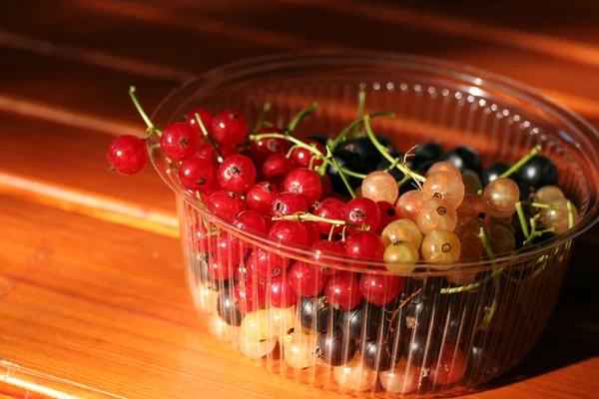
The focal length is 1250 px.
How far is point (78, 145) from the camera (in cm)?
40.1
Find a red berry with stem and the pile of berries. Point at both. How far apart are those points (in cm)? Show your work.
Red berry with stem: at (380, 287), depth ≈ 28.4 cm
Pile of berries: at (351, 227), depth ≈ 29.7 cm
Gap in the image plane ≈ 1.5 cm
Depth gap = 29.7 − 28.4 = 1.3 cm
Straight-line distance = √(gap in the image plane² + depth gap²) = √(1.5² + 1.3²) = 2.0 cm
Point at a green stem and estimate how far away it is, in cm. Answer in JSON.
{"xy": [356, 124], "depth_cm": 34.0}
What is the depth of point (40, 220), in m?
0.36
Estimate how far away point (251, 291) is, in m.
0.30
